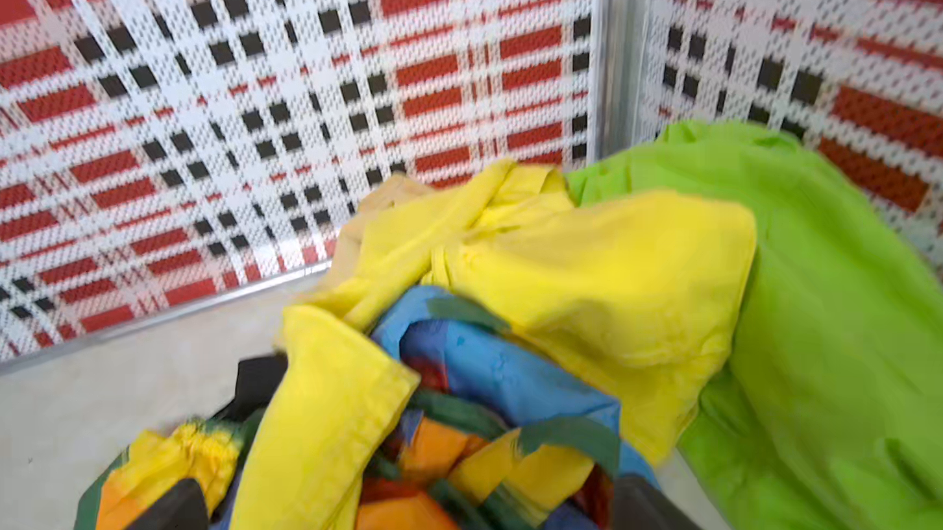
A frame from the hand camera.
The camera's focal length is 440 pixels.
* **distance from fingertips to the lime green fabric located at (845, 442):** 208 mm
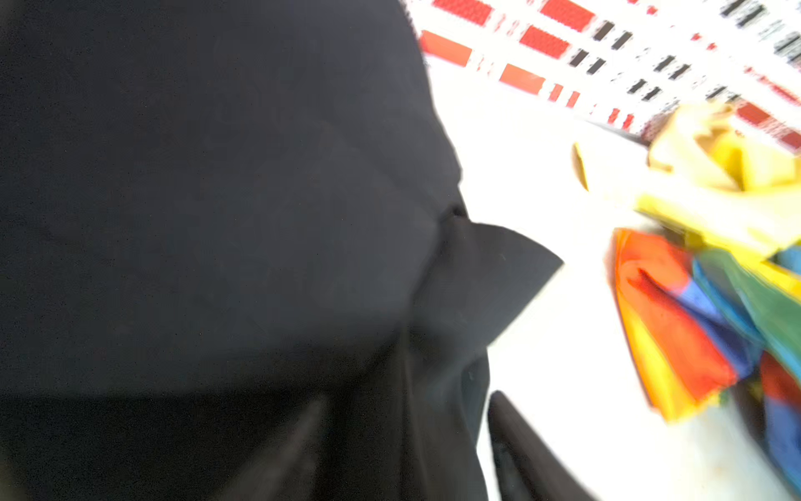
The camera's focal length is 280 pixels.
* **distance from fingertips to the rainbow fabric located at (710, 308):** 300 mm
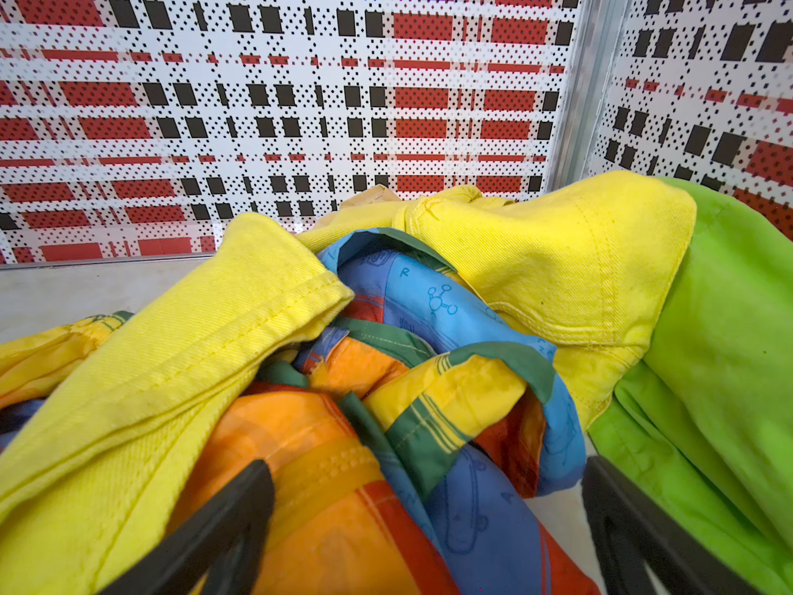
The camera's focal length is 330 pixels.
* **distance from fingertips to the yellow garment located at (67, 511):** 98 mm
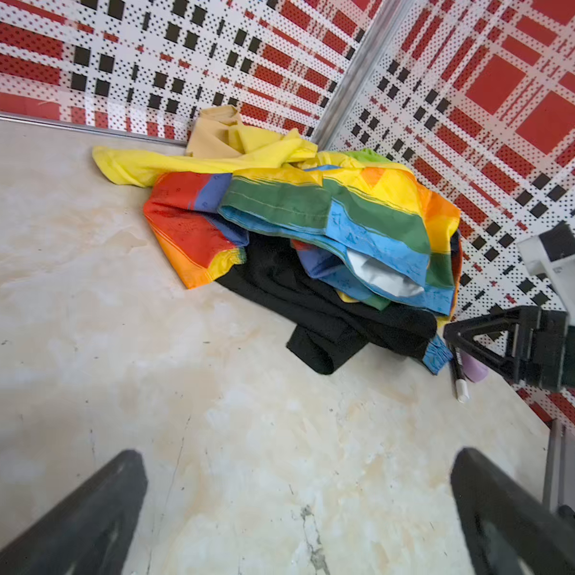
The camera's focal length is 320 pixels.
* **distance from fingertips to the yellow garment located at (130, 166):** 403 mm
